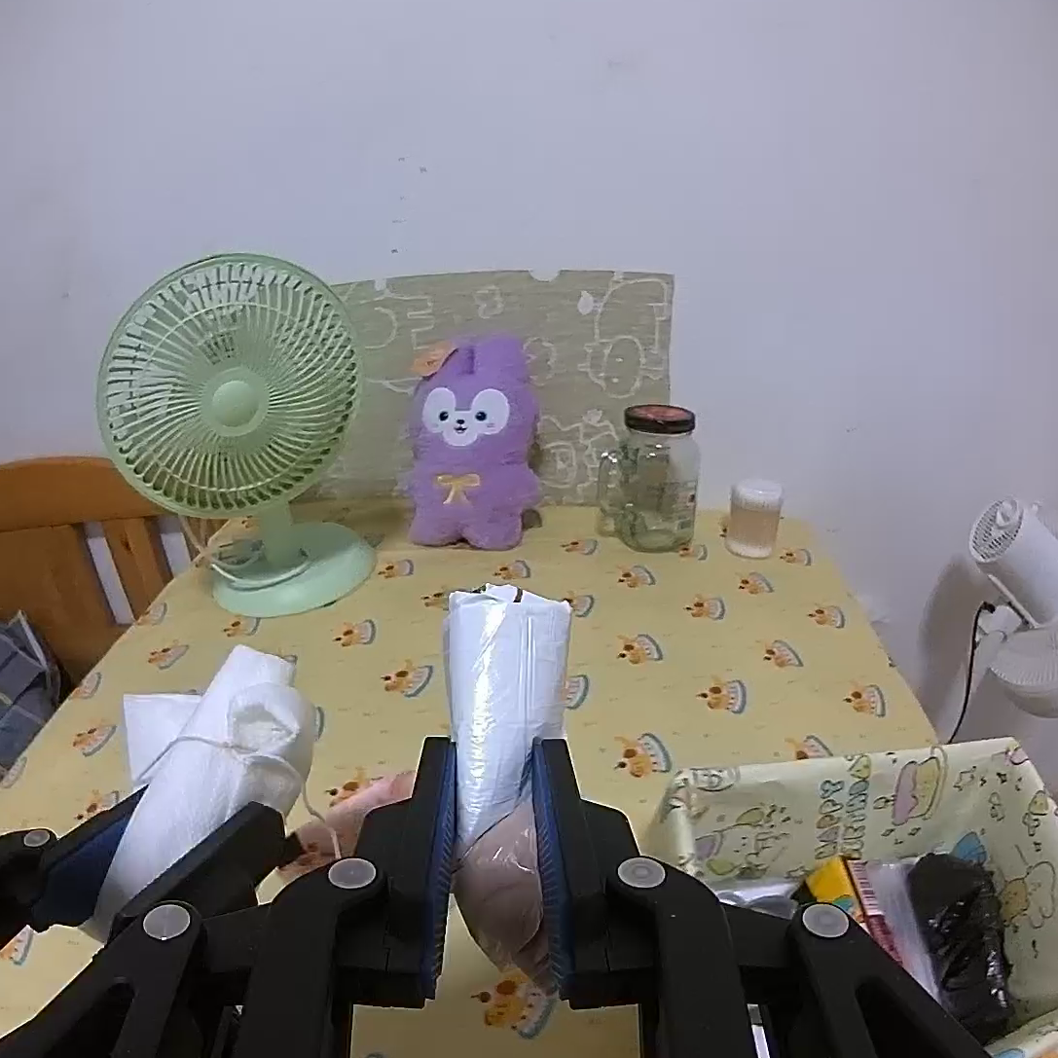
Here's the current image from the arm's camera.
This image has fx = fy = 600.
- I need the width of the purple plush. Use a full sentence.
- The width of the purple plush is 123 mm.
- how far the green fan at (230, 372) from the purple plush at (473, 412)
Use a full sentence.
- The vector from the green fan at (230, 372) to the purple plush at (473, 412) has a length of 264 mm.
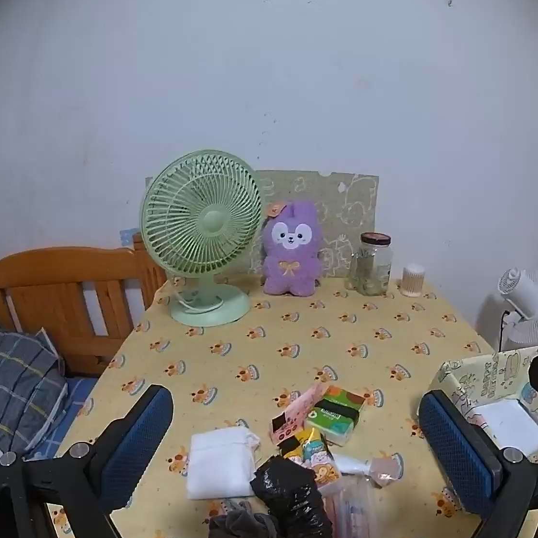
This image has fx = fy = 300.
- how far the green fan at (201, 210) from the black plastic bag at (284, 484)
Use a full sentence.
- The vector from the green fan at (201, 210) to the black plastic bag at (284, 484) has a length of 385 mm.
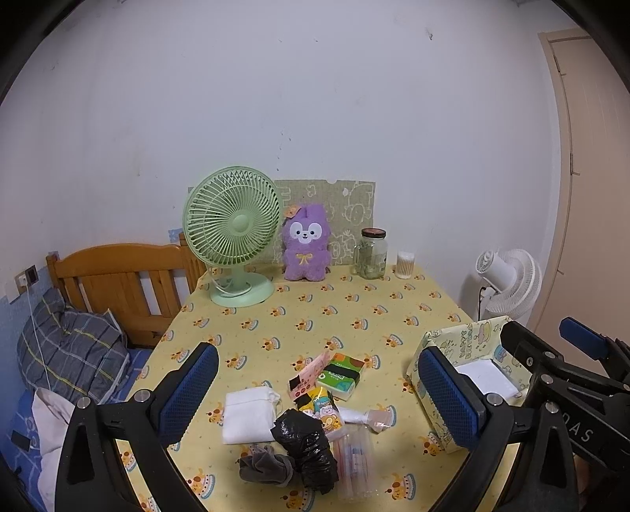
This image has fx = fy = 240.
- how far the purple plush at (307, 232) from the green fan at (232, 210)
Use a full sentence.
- The vector from the purple plush at (307, 232) to the green fan at (232, 210) has a length of 268 mm.
